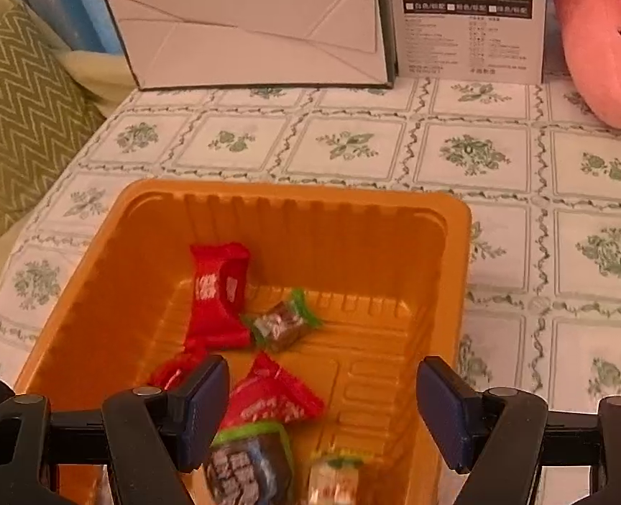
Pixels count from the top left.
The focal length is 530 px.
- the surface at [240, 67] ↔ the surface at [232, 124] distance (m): 0.063
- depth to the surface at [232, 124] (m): 0.468
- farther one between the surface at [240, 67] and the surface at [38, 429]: surface at [240, 67]
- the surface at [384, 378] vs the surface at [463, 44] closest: surface at [384, 378]
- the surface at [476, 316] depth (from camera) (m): 0.301
